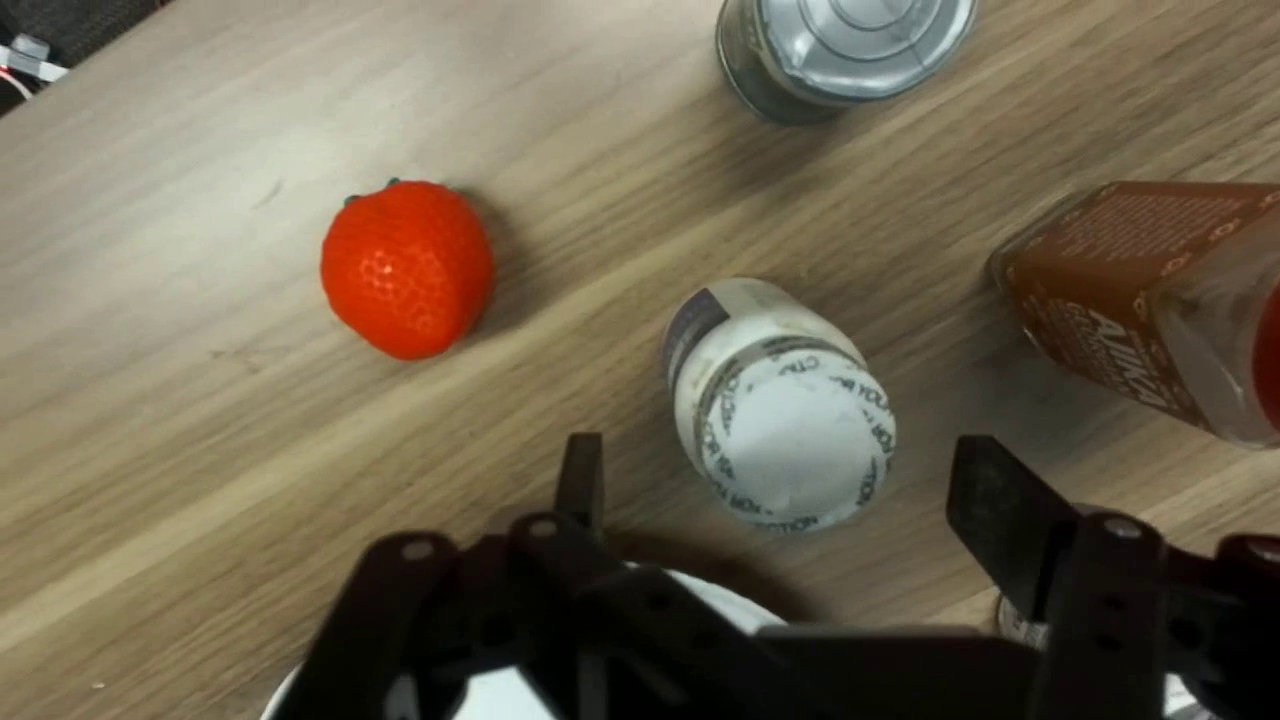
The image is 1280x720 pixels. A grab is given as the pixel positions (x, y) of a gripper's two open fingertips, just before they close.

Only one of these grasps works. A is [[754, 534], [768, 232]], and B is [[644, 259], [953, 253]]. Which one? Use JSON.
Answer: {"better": "A", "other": "slips"}

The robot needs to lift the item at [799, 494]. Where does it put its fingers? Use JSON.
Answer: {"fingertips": [[651, 464], [883, 316]]}

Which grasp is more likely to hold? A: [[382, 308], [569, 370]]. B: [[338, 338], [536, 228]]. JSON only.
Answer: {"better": "B", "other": "finger_hits_object"}

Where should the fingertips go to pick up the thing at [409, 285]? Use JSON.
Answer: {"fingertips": [[366, 153], [477, 367]]}

